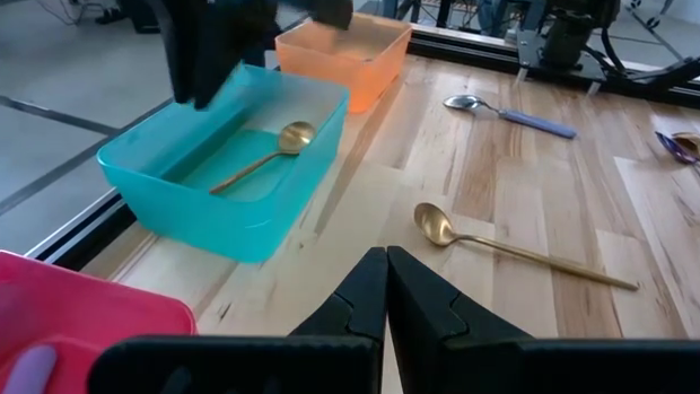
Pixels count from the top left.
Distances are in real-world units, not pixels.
Input: Please give distance of point (104, 54) from point (456, 36). Roughly is fine.
Output: They're about 294 cm apart.
Input: Which has the larger distance to the camera, point (456, 36) or the gold spoon near (263, 158)?
Output: Point (456, 36), by depth.
Input: How far does point (587, 93) lie from the point of view of this shot? Roughly is fine.
Output: That's 55 cm.
Input: Point (104, 54) is further than point (192, 164) by how much? Roughly is fine.
Output: Point (104, 54) is 235 cm farther back.
Input: Give me the direct distance from the gold spoon near (263, 158) to point (587, 93). Roughly is fine.
Output: Best guess: 50 cm.
